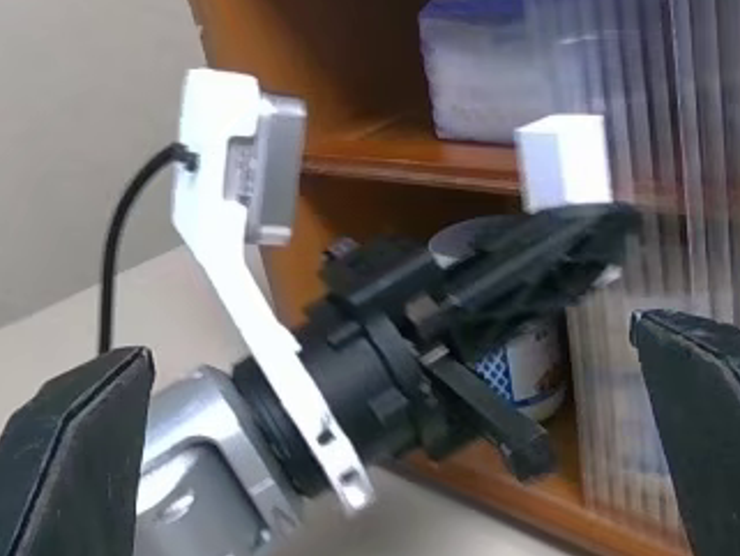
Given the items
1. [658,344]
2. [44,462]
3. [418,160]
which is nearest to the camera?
[44,462]

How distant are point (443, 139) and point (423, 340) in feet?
0.529

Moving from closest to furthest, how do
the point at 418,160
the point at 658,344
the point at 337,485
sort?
the point at 658,344
the point at 337,485
the point at 418,160

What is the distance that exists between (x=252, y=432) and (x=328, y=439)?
2.2 centimetres

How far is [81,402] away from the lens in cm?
8.8

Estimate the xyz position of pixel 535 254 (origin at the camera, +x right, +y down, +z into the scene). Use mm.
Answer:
(51, -7, 285)

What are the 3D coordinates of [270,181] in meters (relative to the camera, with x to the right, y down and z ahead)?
(-0.029, -0.028, 0.264)

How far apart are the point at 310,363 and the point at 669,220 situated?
121 mm

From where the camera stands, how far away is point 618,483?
0.346 m

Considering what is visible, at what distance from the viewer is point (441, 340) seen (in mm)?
282

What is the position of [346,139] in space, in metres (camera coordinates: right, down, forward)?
(-0.012, -0.069, 0.448)

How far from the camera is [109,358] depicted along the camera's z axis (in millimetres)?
103

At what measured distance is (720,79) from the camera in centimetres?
26.8

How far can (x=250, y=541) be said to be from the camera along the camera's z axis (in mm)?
258

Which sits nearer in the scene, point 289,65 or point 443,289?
point 443,289

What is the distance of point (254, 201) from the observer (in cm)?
26.1

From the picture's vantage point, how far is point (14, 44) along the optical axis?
824mm

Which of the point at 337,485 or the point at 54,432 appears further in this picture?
the point at 337,485

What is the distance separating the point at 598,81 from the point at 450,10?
11.8cm

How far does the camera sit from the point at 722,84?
0.268m

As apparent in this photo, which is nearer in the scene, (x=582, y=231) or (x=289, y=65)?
(x=582, y=231)

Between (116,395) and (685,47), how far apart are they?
0.749ft
